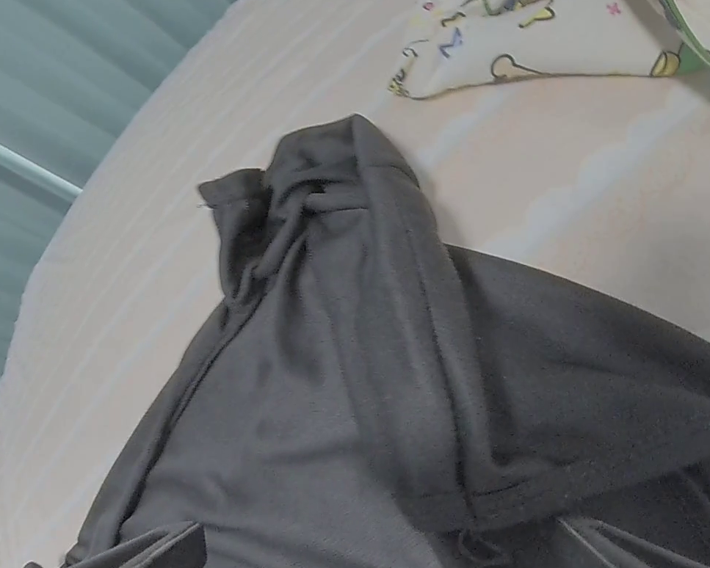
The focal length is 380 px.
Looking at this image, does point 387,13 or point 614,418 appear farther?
point 387,13

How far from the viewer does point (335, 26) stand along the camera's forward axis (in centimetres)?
35.4

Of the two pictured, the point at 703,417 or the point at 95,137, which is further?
the point at 95,137

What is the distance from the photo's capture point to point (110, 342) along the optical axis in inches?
13.76

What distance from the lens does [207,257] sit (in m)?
0.285

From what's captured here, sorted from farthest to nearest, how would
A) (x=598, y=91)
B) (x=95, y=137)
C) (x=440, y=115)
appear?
(x=95, y=137) > (x=440, y=115) > (x=598, y=91)

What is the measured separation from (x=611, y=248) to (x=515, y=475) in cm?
8.7

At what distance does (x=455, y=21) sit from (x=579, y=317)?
0.190 m

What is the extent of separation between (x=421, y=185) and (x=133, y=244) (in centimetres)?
37.7

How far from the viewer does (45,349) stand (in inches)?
21.60

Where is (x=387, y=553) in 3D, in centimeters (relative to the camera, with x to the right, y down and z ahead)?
(1.1, 9.6, 11.5)

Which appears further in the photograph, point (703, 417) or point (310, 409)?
point (310, 409)

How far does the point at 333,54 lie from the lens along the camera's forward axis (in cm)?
32.0

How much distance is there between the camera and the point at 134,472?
0.723ft

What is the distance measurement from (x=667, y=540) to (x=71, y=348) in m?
0.594

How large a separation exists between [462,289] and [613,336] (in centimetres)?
5.2

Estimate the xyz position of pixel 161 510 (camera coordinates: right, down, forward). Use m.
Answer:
(-0.122, 0.136, 0.195)

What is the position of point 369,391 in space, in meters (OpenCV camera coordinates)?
(0.005, 0.036, 0.123)

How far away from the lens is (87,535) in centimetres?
23.5

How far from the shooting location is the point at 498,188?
0.522 feet

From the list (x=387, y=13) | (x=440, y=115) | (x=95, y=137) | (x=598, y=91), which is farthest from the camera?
(x=95, y=137)

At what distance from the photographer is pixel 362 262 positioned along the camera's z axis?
0.167 m

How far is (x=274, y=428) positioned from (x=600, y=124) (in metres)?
0.201
